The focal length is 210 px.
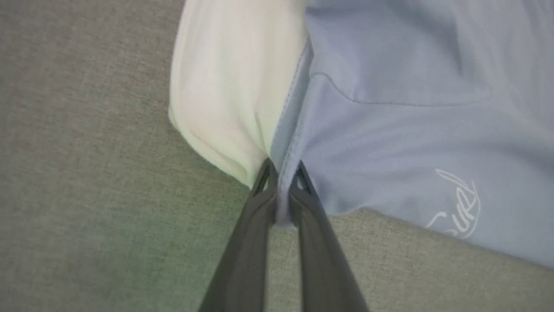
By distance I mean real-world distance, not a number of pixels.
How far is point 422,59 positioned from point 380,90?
4.2cm

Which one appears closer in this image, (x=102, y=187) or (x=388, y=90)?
(x=102, y=187)

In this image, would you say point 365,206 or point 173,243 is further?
point 365,206

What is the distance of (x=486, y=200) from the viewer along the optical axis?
0.146m

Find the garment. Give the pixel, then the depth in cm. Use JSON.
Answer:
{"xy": [389, 130], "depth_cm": 12.5}

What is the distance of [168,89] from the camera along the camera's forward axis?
0.100m

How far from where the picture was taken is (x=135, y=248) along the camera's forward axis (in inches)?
3.75

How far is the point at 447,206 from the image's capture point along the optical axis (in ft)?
0.445

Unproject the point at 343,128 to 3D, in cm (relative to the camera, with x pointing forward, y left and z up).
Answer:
(11.8, -3.7, 1.1)

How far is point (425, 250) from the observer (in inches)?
5.11

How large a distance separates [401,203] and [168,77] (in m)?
0.146

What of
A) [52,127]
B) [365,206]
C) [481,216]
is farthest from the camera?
[481,216]

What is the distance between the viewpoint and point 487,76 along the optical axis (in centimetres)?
14.8

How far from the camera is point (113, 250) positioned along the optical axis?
0.306ft

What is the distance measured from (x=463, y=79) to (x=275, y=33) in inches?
5.37

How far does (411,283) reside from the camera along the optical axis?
0.421 ft

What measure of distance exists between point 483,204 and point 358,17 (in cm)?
15.7

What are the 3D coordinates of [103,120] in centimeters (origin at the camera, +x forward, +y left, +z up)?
(9.3, 7.8, 1.3)
